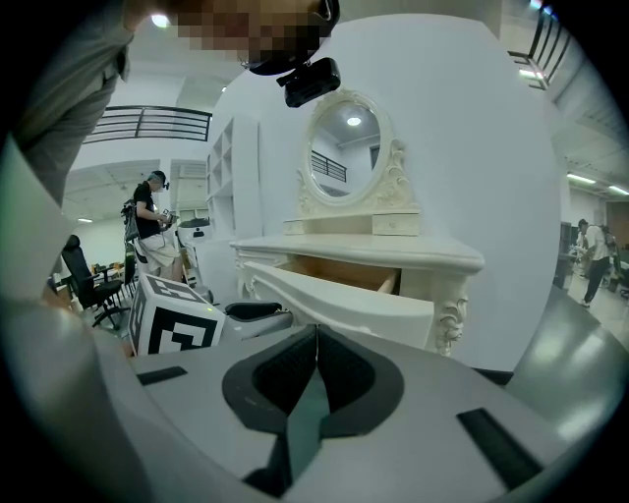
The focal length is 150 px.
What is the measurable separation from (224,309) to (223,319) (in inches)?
3.32

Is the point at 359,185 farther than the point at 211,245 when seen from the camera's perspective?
No

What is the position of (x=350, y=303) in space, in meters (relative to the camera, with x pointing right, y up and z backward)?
(0.037, -0.055, -0.162)

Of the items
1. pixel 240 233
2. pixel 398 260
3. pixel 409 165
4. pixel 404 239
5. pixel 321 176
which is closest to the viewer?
pixel 398 260

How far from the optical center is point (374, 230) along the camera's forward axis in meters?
0.562

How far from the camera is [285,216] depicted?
107.8cm

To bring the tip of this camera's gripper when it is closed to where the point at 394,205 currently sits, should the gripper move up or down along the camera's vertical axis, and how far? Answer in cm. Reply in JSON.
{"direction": "up", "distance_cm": 26.5}

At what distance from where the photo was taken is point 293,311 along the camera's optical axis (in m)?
0.229

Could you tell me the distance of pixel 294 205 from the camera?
3.272ft

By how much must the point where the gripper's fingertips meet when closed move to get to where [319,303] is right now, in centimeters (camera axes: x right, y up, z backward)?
(1.0, -0.8, -7.4)

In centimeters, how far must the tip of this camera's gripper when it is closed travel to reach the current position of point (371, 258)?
20.5

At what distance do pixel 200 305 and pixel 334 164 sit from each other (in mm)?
886

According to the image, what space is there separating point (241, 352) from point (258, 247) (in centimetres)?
53.0

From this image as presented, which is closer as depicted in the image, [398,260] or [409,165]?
[398,260]

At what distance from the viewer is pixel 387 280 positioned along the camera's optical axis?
27.5cm

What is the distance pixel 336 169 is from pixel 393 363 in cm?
89.1

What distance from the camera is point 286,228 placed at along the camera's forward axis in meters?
0.880

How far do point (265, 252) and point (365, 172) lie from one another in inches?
24.06

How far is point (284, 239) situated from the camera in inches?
26.32

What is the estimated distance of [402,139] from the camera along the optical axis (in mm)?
514

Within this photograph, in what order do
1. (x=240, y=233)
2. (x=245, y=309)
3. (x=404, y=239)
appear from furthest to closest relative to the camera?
(x=240, y=233) > (x=404, y=239) > (x=245, y=309)

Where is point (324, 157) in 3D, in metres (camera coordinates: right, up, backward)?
(0.045, 0.577, -0.795)

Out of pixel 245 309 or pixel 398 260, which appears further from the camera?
pixel 398 260

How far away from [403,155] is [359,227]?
1.266 ft

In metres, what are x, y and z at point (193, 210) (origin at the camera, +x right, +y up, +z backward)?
(-4.426, 1.554, -4.285)

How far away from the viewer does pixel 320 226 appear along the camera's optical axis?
2.528ft

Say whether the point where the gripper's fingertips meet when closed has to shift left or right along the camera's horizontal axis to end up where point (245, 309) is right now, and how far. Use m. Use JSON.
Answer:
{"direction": "left", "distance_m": 0.108}
